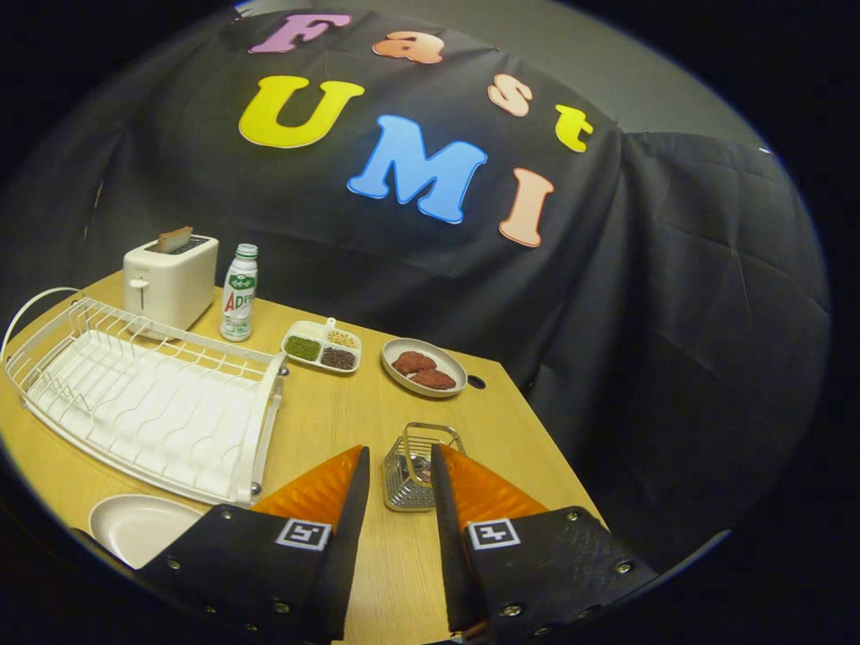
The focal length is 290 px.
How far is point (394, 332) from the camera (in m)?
0.89
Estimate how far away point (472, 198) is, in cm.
75.1
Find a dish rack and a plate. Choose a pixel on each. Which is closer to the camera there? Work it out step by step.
Dish rack: pixel (158, 397), depth ≈ 27.7 cm
Plate: pixel (400, 346), depth ≈ 67.4 cm
Comparison: 27.7 < 67.4
Closer to the camera: dish rack
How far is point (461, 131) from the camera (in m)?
0.65
